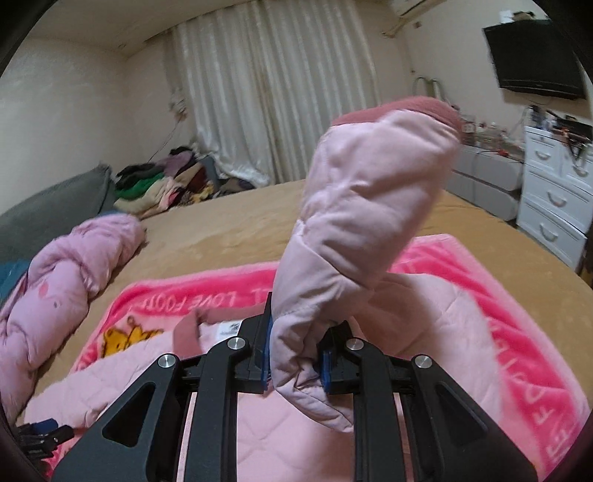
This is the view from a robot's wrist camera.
Which of point column 199, row 175 and point column 307, row 244 is at the greater distance from the camera?

Point column 199, row 175.

For point column 124, row 273 and point column 372, row 88, whose distance to the camera is larger?

Point column 372, row 88.

how far is it point column 372, row 88 to point column 124, row 273
Round it.

276 centimeters.

Does point column 363, row 268 fall at a range of less than 10 centimeters from the camera?

Yes.

Given point column 253, row 251 and point column 299, row 109, return the one closer to the camera.

Point column 253, row 251.

Roughly how far is point column 363, row 268 from point column 299, row 109 in the actual scene? Round it.

250 centimeters.

